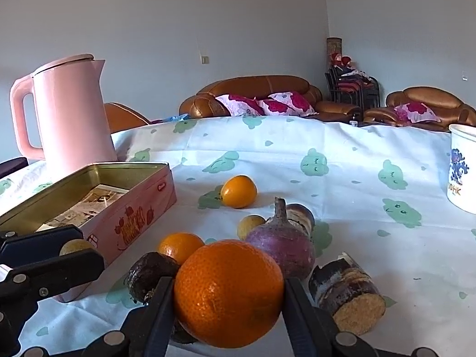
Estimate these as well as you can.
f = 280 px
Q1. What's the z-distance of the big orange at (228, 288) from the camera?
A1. Around 9.9 centimeters.

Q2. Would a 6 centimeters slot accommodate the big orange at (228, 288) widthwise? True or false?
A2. True.

